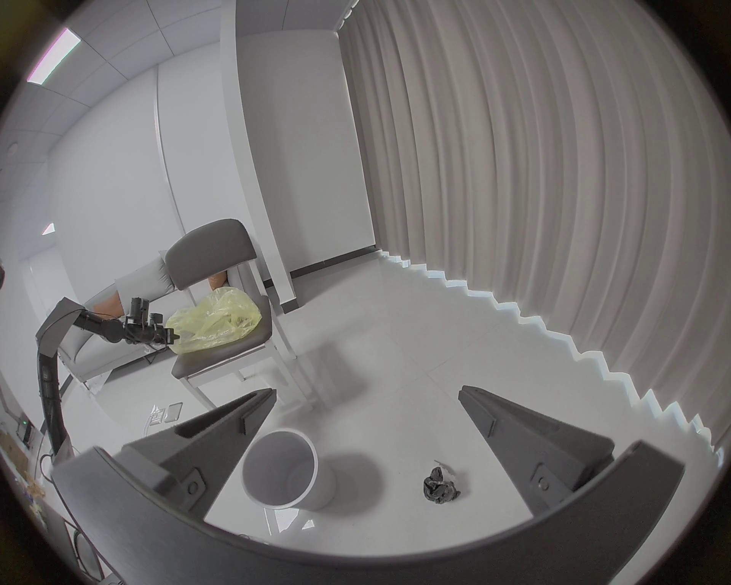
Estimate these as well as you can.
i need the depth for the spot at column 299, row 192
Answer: 184.3 cm
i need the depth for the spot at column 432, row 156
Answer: 117.8 cm
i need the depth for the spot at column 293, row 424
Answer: 70.5 cm
